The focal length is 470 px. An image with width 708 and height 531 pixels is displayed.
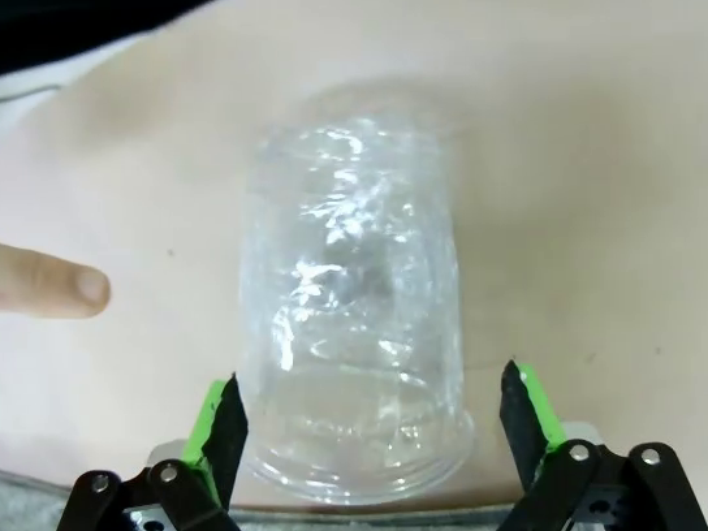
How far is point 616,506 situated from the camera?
8.6 cm

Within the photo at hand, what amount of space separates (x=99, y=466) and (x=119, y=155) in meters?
0.249

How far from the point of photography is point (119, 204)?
0.682ft

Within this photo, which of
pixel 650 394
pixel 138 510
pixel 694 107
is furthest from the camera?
pixel 650 394

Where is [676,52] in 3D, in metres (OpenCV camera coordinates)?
(0.117, -0.077, 0.132)

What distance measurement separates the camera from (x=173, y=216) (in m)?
0.203

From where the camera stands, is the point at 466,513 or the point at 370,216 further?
the point at 466,513

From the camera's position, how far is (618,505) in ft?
0.282

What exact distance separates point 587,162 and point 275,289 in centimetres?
13.8

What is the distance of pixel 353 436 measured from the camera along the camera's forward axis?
224 mm

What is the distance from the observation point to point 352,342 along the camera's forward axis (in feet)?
0.671

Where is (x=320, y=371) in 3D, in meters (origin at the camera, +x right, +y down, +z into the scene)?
(-0.015, 0.048, 0.213)

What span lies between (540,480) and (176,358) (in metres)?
0.200

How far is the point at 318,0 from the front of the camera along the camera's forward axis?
0.155m

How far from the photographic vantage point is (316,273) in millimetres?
197

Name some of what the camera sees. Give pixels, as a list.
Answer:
- clear bottle (354, 314)

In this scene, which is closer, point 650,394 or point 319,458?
point 650,394

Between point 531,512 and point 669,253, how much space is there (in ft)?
0.438
